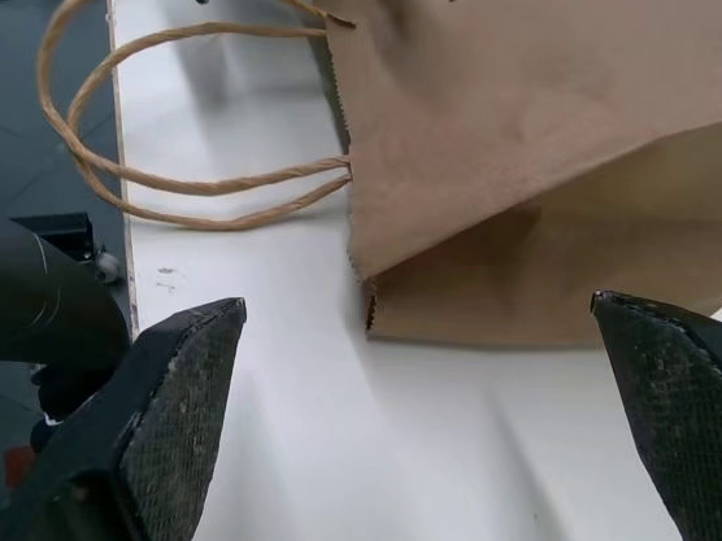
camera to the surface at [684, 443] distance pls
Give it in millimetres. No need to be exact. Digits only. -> 73
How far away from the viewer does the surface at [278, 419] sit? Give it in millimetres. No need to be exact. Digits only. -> 147
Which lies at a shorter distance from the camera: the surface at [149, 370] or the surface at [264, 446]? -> surface at [149, 370]
